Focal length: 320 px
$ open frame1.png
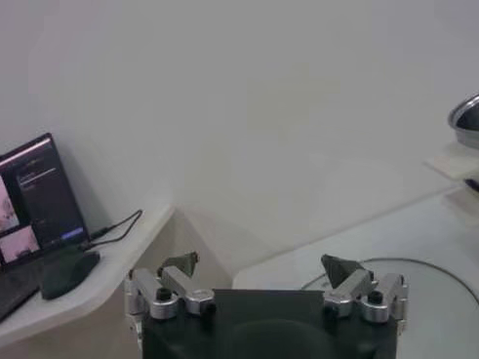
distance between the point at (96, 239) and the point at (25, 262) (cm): 17.6
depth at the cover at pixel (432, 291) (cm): 43.1
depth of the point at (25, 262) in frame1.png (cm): 71.9
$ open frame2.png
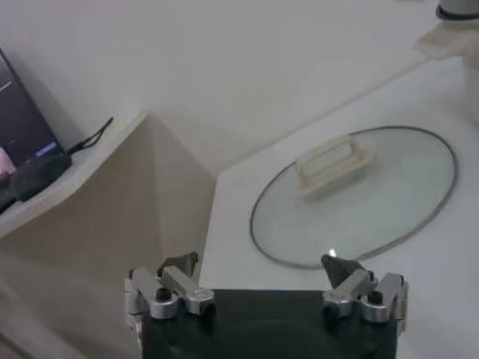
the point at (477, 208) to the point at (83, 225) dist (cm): 81.8
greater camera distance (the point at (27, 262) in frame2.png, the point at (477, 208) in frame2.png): point at (27, 262) in frame2.png
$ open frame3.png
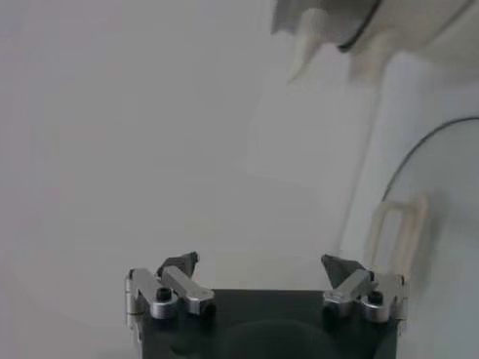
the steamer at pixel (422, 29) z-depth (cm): 24.4
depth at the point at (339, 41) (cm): 29.1
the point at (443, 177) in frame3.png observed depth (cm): 33.5
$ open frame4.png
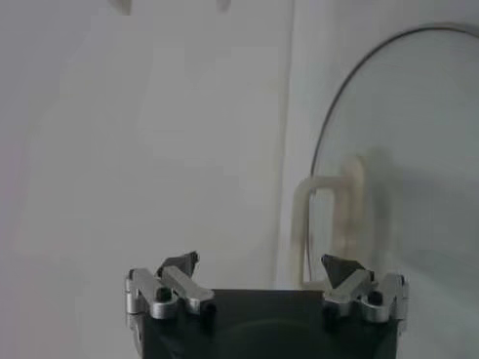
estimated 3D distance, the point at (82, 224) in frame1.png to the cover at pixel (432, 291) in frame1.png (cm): 66.3
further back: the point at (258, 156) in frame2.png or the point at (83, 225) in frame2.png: point at (83, 225) in frame2.png
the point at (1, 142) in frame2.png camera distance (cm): 68.9
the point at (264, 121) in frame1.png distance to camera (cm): 65.2
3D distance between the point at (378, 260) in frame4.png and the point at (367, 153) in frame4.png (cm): 8.2
